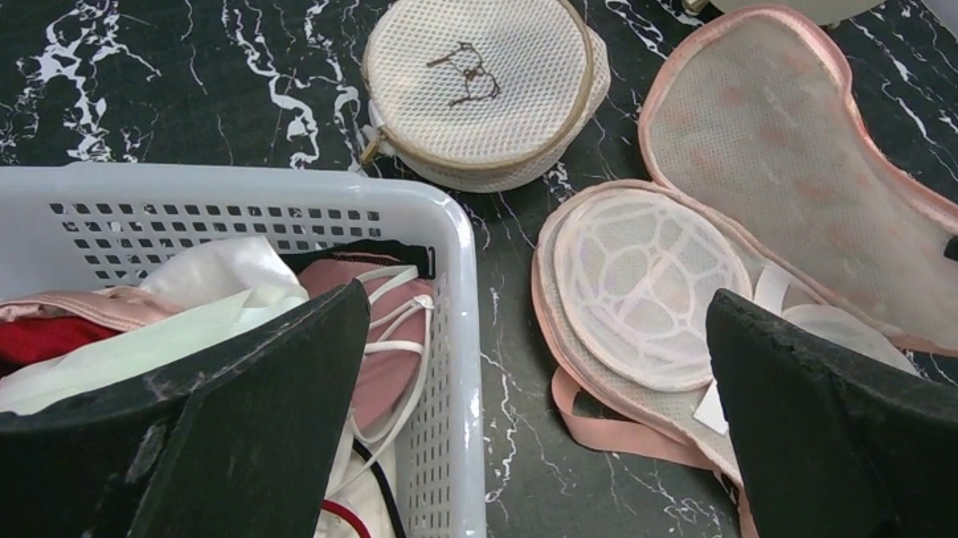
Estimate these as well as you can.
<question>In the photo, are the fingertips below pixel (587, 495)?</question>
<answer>No.</answer>
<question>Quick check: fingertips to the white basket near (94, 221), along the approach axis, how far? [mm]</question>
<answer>109 mm.</answer>
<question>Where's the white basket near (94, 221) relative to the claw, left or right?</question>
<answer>Left.</answer>
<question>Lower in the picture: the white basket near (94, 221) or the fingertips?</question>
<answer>The fingertips.</answer>
